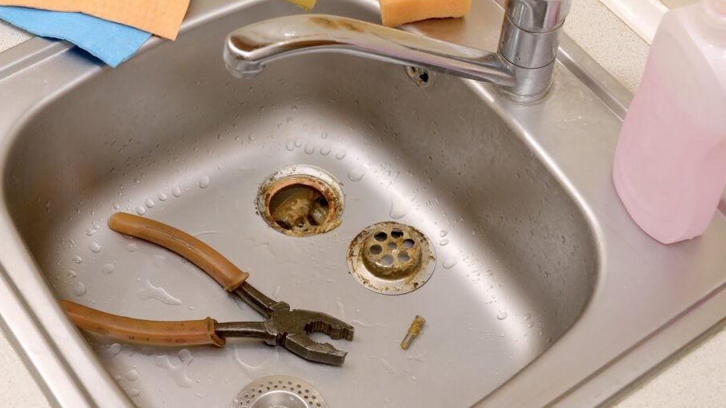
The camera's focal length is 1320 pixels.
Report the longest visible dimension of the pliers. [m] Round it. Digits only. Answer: 0.20
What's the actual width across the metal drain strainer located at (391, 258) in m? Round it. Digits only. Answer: 0.06
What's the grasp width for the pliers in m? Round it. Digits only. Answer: 0.06
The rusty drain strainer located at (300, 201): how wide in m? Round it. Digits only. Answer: 0.07
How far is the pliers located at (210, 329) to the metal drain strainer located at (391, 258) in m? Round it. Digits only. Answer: 0.16
